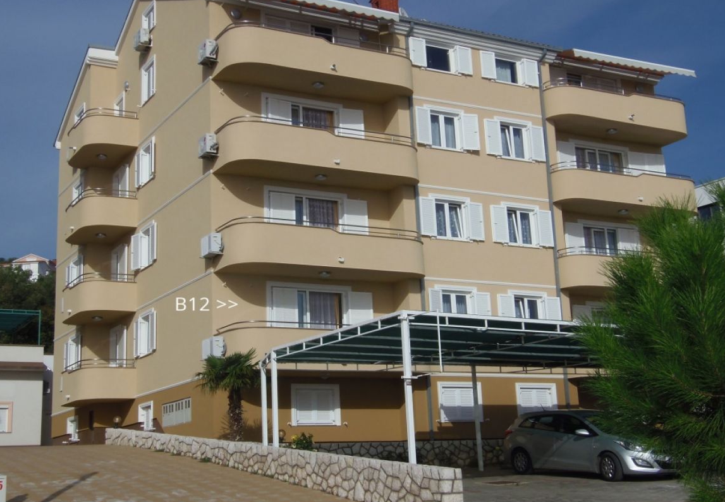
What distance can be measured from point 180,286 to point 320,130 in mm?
6833

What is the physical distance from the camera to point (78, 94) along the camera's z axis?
135 ft

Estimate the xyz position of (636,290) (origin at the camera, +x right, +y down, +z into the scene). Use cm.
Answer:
(249, 36, 877)

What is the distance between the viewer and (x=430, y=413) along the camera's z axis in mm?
30180

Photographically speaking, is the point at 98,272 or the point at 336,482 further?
the point at 98,272

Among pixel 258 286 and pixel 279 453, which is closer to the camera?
pixel 279 453

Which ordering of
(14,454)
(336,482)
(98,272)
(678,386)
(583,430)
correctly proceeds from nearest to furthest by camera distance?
1. (678,386)
2. (336,482)
3. (583,430)
4. (14,454)
5. (98,272)

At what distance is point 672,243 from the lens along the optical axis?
28.3ft

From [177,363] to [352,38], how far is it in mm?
12289

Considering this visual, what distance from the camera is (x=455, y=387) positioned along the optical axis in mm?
30966

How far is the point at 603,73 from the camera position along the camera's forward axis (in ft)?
123

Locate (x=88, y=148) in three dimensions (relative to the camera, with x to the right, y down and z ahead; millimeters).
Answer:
(-10342, -3872, 36116)

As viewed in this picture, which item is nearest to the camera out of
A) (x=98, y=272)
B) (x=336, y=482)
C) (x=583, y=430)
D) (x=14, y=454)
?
(x=336, y=482)

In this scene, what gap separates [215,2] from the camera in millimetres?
30549

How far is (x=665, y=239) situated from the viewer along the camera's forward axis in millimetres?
8744

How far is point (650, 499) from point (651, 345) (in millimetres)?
11685

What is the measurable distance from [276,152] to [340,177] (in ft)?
9.07

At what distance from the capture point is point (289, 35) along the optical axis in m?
29.7

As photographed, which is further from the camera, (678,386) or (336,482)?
(336,482)

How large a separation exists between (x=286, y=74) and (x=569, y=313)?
42.0 feet

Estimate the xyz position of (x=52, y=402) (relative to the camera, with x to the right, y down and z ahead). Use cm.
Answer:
(-1334, 652, 4127)

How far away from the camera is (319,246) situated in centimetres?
2871

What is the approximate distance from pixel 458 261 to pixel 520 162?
4.74 m
